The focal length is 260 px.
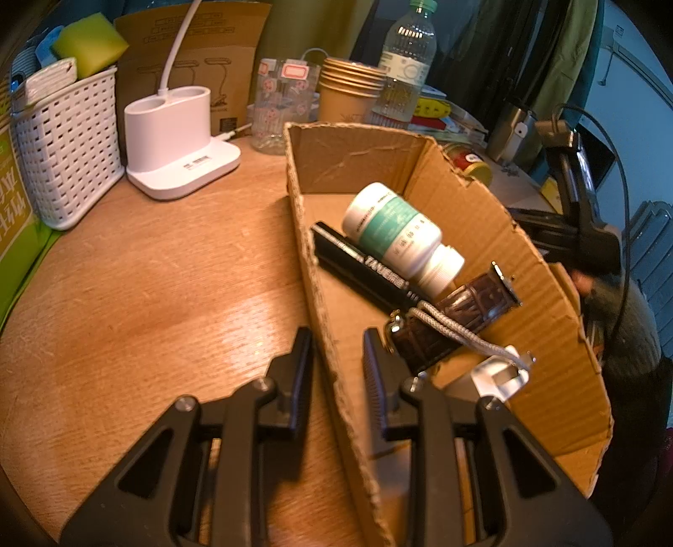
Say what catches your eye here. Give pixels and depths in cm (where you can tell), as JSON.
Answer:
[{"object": "white lattice basket", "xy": [67, 143]}, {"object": "torn cardboard box", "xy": [546, 320], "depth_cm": 10.8}, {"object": "brown watch strap", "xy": [458, 320]}, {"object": "black pen", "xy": [366, 269], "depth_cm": 14.7}, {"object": "white pill bottle", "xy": [399, 235], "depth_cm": 14.2}]

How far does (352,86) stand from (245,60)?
122 millimetres

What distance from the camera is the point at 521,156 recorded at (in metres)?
0.860

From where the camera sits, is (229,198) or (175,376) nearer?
(175,376)

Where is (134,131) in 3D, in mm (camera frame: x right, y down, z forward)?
(-167, -117, 143)

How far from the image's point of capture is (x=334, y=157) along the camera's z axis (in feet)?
0.623

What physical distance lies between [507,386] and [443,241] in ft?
0.407

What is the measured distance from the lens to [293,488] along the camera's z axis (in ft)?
0.276

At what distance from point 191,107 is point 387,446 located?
28.6 cm

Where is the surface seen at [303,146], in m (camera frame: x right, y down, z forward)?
(-0.023, -0.094, 0.176)

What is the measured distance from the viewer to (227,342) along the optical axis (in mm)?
122

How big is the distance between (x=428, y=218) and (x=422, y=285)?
8.1 centimetres

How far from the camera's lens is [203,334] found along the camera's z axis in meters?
0.120

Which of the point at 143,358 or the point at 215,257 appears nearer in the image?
the point at 143,358

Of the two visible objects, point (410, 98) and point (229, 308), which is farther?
point (410, 98)

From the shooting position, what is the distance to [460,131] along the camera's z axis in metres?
0.502

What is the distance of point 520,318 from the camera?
125 millimetres

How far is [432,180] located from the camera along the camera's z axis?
193 mm
